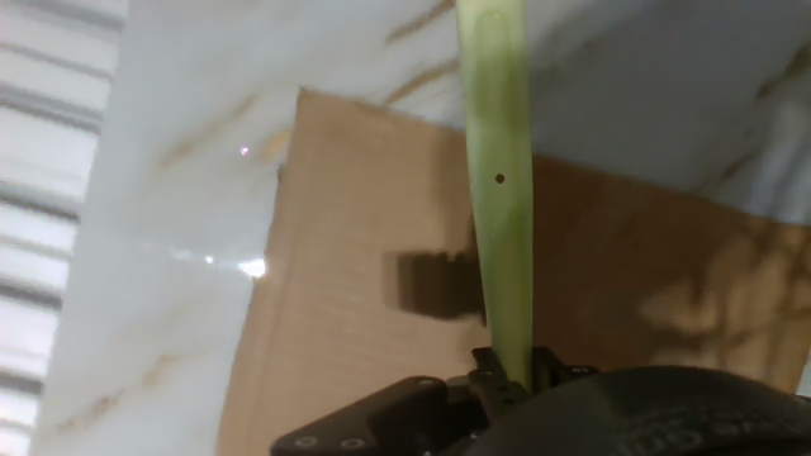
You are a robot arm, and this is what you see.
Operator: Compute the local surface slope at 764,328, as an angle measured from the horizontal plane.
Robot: about 2 degrees
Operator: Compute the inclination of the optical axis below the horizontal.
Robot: about 85 degrees
